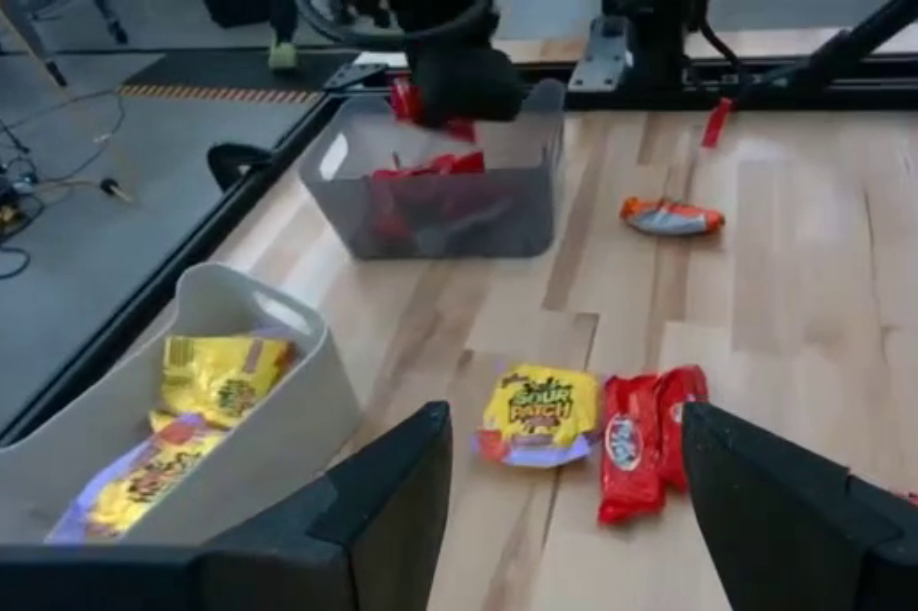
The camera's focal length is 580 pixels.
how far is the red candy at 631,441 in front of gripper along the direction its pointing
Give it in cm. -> It's 17.9 cm.
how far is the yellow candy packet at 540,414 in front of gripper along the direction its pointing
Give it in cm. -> It's 20.3 cm.
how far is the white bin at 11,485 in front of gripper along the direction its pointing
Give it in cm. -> It's 17.5 cm.
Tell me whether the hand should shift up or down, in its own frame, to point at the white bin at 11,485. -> In gripper coordinates, the vertical direction toward the white bin at 11,485 is down.
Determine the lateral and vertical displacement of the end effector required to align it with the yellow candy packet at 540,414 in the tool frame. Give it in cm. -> You'd move 0.3 cm to the right and 10.9 cm down.
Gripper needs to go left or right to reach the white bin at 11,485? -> From what I can see, left.
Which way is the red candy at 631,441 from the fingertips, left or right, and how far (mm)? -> 52 mm to the right, roughly.
